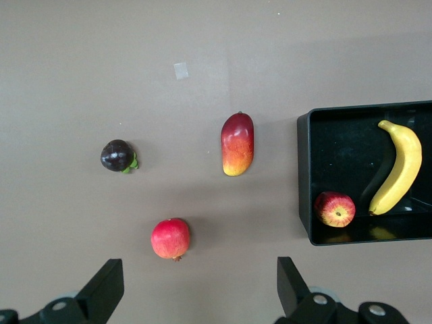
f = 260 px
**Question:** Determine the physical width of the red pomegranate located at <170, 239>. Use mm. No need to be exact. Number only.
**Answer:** 78

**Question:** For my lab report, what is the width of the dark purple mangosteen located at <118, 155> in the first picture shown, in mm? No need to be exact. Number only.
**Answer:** 64

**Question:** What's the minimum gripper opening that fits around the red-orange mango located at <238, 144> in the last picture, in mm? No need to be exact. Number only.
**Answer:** 62

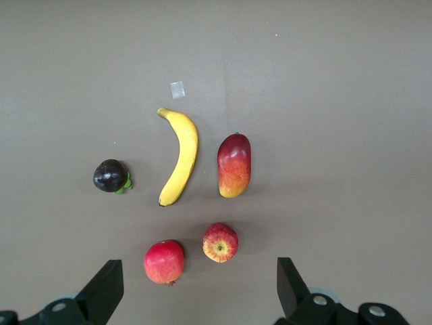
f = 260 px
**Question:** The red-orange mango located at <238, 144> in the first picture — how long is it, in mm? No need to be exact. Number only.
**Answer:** 118

